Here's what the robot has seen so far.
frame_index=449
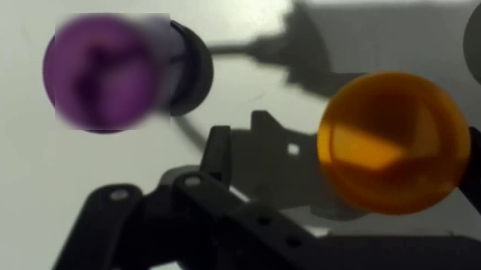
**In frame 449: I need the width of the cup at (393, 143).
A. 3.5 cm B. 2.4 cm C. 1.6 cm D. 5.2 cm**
D

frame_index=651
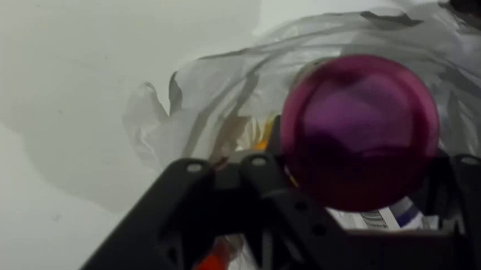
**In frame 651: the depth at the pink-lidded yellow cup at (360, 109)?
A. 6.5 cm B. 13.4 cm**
B

